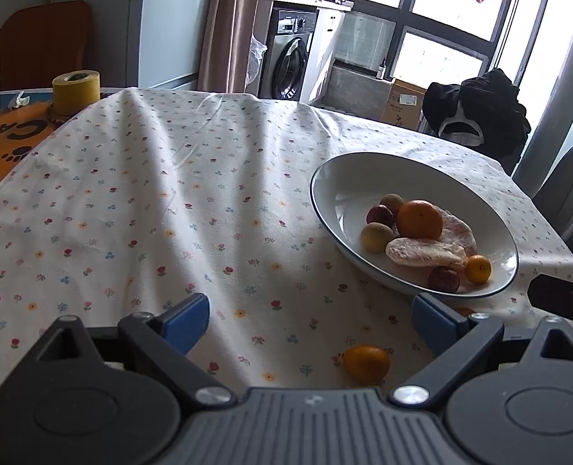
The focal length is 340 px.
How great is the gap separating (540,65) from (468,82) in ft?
2.297

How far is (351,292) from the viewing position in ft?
0.819

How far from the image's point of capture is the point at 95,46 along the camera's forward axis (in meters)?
0.820

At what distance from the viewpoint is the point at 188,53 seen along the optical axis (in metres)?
1.047

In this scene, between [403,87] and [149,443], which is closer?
[149,443]

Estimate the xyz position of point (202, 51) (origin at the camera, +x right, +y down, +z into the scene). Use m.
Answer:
(-0.324, -0.665, 1.095)

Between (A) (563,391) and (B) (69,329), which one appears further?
(B) (69,329)

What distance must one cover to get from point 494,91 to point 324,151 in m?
1.062

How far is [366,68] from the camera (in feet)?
8.746

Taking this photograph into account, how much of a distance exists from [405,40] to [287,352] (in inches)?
115.63

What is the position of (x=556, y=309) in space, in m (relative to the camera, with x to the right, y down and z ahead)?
(0.140, 0.043, 0.131)

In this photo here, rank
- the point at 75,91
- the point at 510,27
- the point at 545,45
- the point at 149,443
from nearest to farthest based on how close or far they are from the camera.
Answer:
the point at 149,443 < the point at 75,91 < the point at 545,45 < the point at 510,27

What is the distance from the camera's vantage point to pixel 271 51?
154.2cm

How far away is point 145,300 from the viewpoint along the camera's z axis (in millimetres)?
206

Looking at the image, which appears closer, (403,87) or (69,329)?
(69,329)

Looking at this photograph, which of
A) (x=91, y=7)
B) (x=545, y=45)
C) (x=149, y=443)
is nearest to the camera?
(x=149, y=443)

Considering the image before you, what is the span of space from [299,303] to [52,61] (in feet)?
3.455

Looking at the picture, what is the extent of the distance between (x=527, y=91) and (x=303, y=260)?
1.888m

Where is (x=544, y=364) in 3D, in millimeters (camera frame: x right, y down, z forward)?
(59, 32, 57)

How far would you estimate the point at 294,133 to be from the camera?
1.498 feet

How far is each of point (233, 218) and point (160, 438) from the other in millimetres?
255

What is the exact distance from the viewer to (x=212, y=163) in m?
0.355

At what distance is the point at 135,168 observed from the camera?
32.0 cm
